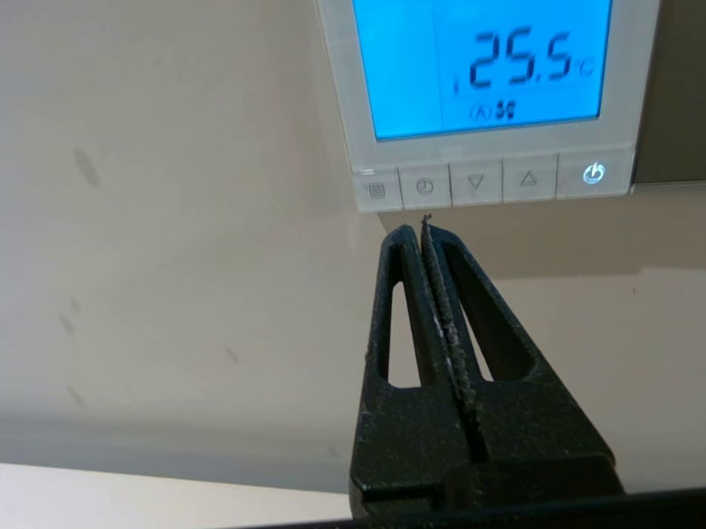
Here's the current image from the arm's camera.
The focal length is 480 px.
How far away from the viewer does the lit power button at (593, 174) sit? About 5.2 inches
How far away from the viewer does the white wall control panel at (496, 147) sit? About 5.3 inches
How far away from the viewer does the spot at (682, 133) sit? About 5.1 inches
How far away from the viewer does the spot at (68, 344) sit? About 10.1 inches
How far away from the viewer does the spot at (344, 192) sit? About 6.7 inches
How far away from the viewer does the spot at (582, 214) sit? About 6.1 inches
